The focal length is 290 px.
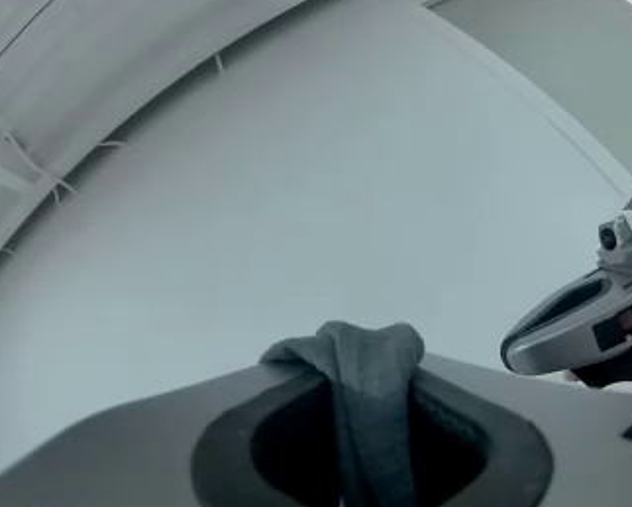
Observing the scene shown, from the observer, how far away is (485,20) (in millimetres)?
1002

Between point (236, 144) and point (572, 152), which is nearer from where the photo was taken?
point (572, 152)

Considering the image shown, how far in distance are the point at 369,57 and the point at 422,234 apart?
0.720 meters

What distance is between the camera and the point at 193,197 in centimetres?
104.9

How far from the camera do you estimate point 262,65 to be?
1.100 m

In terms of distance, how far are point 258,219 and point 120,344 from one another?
71.6 centimetres

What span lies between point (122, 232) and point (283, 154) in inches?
29.52

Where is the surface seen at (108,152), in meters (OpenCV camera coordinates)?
(-1.041, -0.457, 1.273)

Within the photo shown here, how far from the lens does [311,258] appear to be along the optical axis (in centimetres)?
86.9

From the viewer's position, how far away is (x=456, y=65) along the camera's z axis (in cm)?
84.4

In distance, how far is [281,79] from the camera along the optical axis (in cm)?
104.8

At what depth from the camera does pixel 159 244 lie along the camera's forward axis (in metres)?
1.054

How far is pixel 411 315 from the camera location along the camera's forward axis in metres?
0.757

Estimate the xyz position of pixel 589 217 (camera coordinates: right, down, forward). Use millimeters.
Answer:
(774, -70, 637)

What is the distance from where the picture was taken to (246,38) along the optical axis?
1.176 m

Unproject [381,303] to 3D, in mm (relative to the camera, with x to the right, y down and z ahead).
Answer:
(173, 137, 786)

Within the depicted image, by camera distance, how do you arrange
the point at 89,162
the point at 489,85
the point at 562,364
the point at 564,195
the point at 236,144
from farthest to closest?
the point at 89,162, the point at 236,144, the point at 489,85, the point at 564,195, the point at 562,364

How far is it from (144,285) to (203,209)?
1.187 feet

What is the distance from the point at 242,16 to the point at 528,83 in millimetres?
1165

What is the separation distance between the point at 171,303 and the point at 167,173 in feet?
1.679

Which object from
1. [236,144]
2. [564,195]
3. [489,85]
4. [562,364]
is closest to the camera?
[562,364]

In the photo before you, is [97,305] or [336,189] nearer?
[336,189]

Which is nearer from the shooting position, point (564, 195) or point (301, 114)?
point (564, 195)
